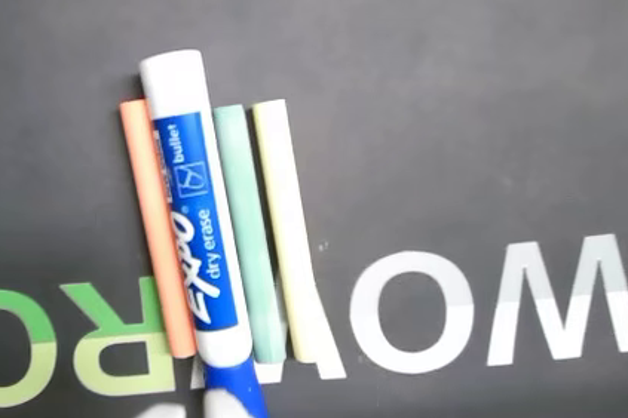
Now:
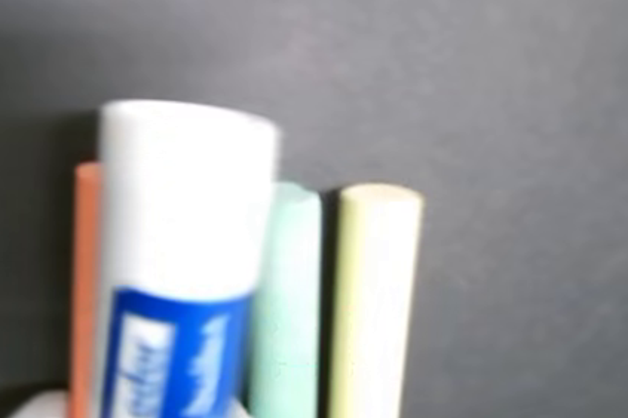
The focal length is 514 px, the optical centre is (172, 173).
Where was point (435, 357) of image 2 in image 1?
[321, 187]
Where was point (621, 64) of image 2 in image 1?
[367, 33]
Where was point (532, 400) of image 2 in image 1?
[380, 207]
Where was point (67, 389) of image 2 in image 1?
[143, 224]
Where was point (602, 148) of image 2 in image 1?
[370, 71]
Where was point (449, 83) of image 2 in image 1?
[291, 53]
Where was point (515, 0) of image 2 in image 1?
[311, 15]
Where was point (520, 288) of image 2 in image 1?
[353, 144]
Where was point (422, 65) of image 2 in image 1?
[278, 47]
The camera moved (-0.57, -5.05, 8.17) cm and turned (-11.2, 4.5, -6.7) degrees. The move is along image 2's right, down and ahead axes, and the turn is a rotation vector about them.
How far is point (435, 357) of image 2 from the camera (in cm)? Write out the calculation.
Match in image 1: (321, 187)
Lens distortion: small
Without the rotation = (321, 187) rotated by (11.2, -4.5, 6.7) degrees = (283, 102)
Shift in y = 102 - 357 = -255 px
Pixels from centre = 102 - 173 = -71 px
Depth = (focal length × move down - pixels from centre × move ahead) / shift = (514 × (-5.05) - (-71) × 8.17) / (-255) = (-2595.7 - (-580.07)) / (-255) = -2015.63 / (-255) = 7.9 cm
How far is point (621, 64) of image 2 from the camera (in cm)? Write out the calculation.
Match in image 1: (367, 33)
Lens distortion: small
Without the rotation = (367, 33) rotated by (11.2, -4.5, 6.7) degrees = (356, -53)
Shift in x = 356 - 621 = -265 px
Pixels from centre = 356 - 172 = 184 px
Depth = (focal length × move right - pixels from centre × move ahead) / shift = (514 × (-0.57) - 184 × 8.17) / (-265) = (-292.98 - 1503.28) / (-265) = -1796.26 / (-265) = 6.8 cm
